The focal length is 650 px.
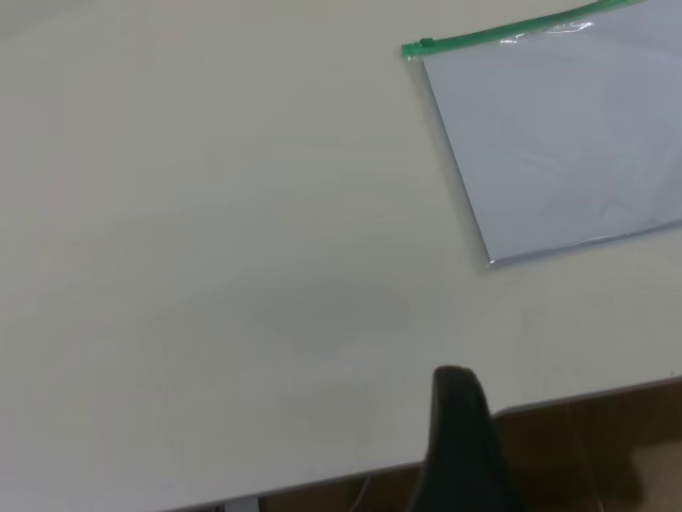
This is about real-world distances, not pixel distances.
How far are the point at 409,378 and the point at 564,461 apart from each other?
0.86 metres

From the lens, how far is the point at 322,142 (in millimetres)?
566

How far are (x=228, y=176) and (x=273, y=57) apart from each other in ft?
0.44

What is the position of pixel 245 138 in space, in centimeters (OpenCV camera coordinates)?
(-9.0, -11.0, 57.2)

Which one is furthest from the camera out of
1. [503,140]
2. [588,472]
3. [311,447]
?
[588,472]

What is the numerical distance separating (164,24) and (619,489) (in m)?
1.07

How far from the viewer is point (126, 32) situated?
63.1 cm

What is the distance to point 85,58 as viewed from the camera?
0.62 meters

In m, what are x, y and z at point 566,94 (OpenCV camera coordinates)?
(0.189, -0.147, 0.571)

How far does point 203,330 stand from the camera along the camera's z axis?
49.9cm

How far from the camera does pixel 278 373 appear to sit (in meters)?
0.48

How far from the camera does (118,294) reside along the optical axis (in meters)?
0.51

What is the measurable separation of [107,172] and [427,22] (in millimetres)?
322

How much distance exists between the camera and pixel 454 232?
0.52 meters

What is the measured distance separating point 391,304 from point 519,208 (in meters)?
0.13

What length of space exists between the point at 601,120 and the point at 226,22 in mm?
356

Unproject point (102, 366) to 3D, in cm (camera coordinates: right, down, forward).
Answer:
(-18.3, 7.7, 49.0)

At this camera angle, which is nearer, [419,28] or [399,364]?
[399,364]

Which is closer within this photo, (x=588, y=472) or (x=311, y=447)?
(x=311, y=447)

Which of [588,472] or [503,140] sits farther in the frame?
[588,472]

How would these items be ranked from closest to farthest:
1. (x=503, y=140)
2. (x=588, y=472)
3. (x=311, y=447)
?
(x=311, y=447) < (x=503, y=140) < (x=588, y=472)

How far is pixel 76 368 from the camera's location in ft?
1.61

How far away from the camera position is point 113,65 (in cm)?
61.5
